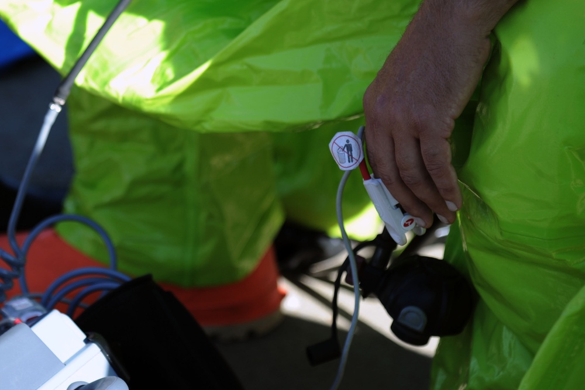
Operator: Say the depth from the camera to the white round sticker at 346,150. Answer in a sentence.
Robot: The estimated depth of the white round sticker at 346,150 from the camera is 0.697 m.
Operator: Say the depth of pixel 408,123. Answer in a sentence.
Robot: The estimated depth of pixel 408,123 from the camera is 0.651 m.
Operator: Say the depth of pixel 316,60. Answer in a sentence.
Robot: The estimated depth of pixel 316,60 from the camera is 0.734 m.
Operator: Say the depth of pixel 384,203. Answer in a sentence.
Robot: The estimated depth of pixel 384,203 from the camera is 0.701 m.
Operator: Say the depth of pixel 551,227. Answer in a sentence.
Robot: The estimated depth of pixel 551,227 from the camera is 0.640 m.
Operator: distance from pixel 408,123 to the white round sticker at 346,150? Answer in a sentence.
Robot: The direct distance between pixel 408,123 and the white round sticker at 346,150 works out to 0.064 m.
